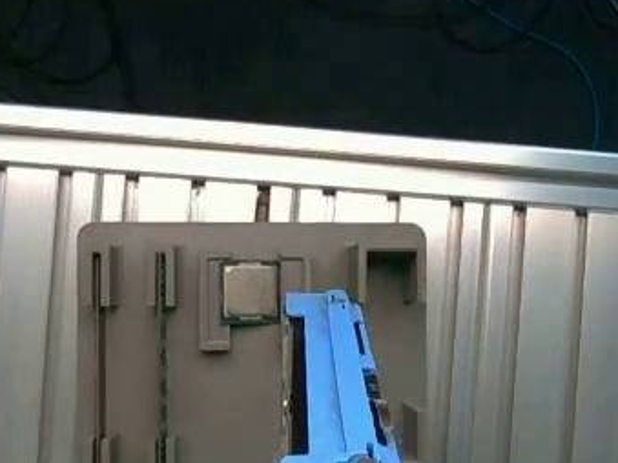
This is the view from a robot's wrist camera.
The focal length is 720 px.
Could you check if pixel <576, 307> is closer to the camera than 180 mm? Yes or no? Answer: No.
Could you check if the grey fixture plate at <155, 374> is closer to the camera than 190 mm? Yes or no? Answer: No.
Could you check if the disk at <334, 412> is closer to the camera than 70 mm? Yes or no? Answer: No.
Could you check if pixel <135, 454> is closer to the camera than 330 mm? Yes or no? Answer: No.
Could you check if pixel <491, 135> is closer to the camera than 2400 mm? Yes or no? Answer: Yes.
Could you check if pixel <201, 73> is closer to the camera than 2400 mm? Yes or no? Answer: Yes.
